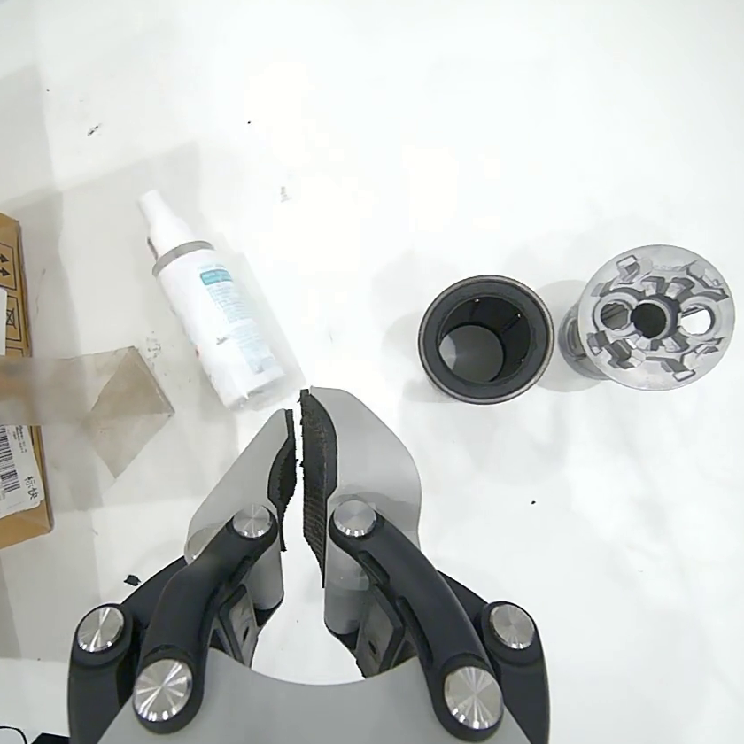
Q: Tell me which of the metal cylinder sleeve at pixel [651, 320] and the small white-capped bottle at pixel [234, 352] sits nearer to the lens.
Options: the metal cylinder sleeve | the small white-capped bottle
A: the metal cylinder sleeve
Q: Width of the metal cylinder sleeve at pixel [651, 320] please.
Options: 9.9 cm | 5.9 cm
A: 5.9 cm
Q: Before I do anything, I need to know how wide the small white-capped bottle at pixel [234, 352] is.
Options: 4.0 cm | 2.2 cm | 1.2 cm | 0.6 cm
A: 4.0 cm
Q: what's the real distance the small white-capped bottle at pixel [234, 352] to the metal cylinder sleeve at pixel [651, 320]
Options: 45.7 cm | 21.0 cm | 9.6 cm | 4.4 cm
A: 21.0 cm
